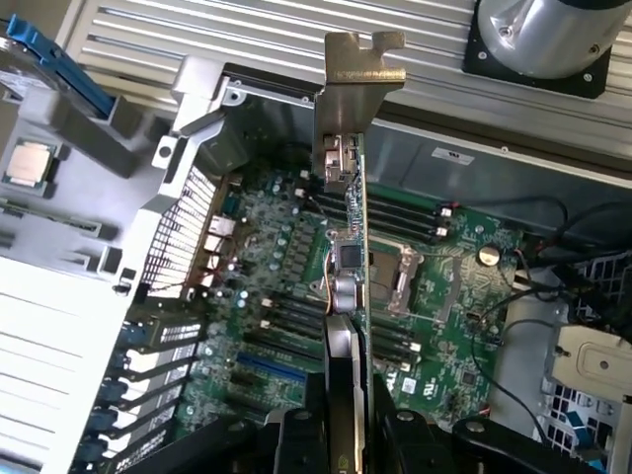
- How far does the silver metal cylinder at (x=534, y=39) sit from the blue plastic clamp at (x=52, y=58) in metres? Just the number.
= 0.463
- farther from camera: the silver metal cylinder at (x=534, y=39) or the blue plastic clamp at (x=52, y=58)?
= silver metal cylinder
